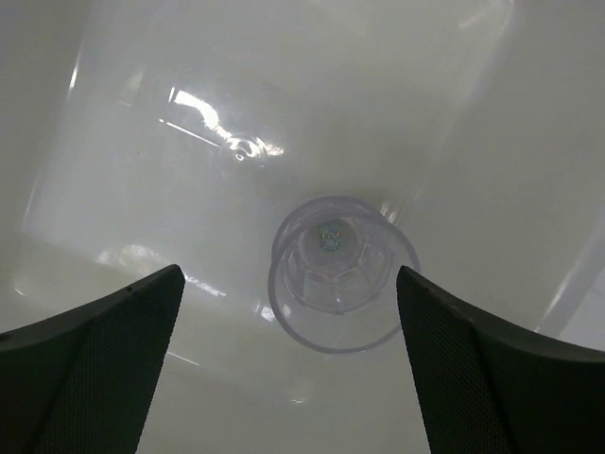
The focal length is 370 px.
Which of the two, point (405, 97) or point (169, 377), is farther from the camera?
point (169, 377)

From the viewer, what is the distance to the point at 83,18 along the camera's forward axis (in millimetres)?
225

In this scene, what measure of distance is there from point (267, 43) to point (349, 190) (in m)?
0.11

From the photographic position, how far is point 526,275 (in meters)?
0.26

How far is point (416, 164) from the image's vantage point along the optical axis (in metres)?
0.25

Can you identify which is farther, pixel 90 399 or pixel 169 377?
pixel 169 377

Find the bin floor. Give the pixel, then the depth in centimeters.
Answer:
(143, 142), 24.5 centimeters

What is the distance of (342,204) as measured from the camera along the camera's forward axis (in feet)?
0.83

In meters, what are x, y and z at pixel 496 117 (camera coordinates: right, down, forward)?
(0.126, -0.073, 0.240)

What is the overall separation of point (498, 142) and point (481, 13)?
0.259 feet

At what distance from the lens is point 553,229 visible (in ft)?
0.84

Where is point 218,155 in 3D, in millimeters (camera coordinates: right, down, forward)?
(-55, -50, 246)

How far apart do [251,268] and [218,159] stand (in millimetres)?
78

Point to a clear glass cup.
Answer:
(336, 274)

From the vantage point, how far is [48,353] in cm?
7.1

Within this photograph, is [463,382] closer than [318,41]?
Yes

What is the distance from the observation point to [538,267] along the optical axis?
0.26 metres

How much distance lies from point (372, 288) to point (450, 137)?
0.12 metres

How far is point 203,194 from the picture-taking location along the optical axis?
25.2cm
